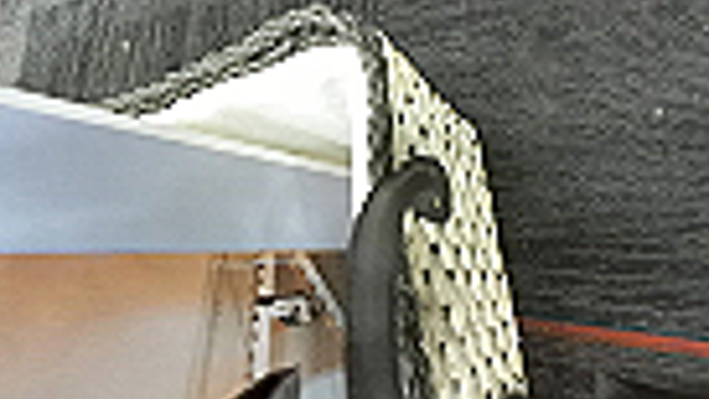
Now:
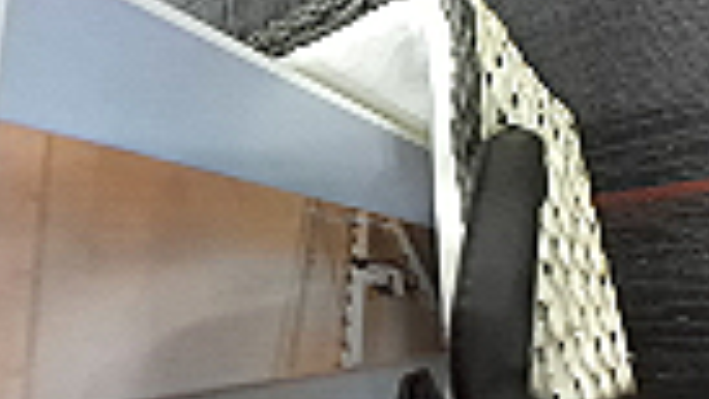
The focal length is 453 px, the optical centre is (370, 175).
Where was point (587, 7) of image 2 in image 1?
[575, 108]
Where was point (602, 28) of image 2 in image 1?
[586, 137]
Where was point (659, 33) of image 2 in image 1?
[645, 162]
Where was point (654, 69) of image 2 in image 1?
[632, 200]
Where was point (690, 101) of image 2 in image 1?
[663, 247]
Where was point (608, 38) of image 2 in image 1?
[590, 150]
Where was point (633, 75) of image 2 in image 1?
[609, 199]
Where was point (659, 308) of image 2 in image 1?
out of view
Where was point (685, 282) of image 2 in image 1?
out of view
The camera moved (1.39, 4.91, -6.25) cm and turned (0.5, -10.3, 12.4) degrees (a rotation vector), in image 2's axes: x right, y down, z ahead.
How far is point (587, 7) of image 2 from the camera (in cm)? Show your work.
Match in image 1: (575, 108)
Lens distortion: small
Corrected for the turn = (575, 108) rotated by (-0.5, 10.3, -12.4) degrees = (660, 49)
Shift in x = 660 − 587 = 73 px
Pixels from centre = 660 − 370 = 290 px
Depth = (focal length × move right − pixels from centre × move ahead) / shift = (453 × 1.39 − 290 × (-6.25)) / 73 = (629.67 − (-1812.5)) / 73 = 2442.17 / 73 = 33.5 cm
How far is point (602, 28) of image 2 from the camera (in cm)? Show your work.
Match in image 1: (586, 137)
Lens distortion: small
Corrected for the turn = (586, 137) rotated by (-0.5, 10.3, -12.4) degrees = (681, 77)
Shift in x = 681 − 602 = 79 px
Pixels from centre = 681 − 370 = 311 px
Depth = (focal length × move right − pixels from centre × move ahead) / shift = (453 × 1.39 − 311 × (-6.25)) / 79 = (629.67 − (-1943.75)) / 79 = 2573.42 / 79 = 32.6 cm
